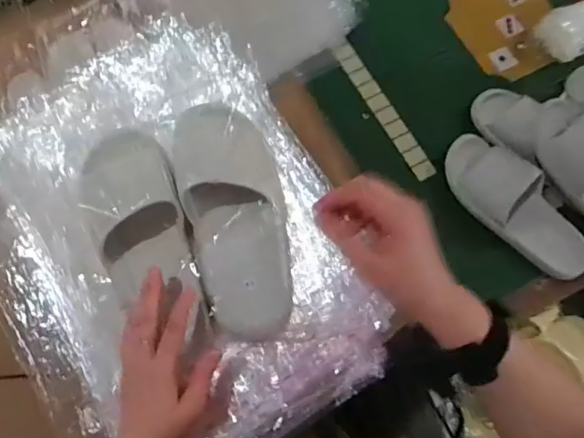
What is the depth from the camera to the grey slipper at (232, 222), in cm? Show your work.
Edge pixels: (206, 103), (267, 339)
True size across the line of sight ≈ 26.9 cm
Size in pixels = √((267 − 206)² + (339 − 103)²) = 244 px
Focal length ≈ 480 px
Distance = focal length × true size ÷ size in pixels = 480 × 26.9 ÷ 244 = 52.9 cm
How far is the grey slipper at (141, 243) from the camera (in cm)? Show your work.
Edge pixels: (123, 130), (189, 356)
True size across the line of sight ≈ 25.8 cm
Size in pixels = √((189 − 123)² + (356 − 130)²) = 235 px
Distance = focal length × true size ÷ size in pixels = 480 × 25.8 ÷ 235 = 52.7 cm
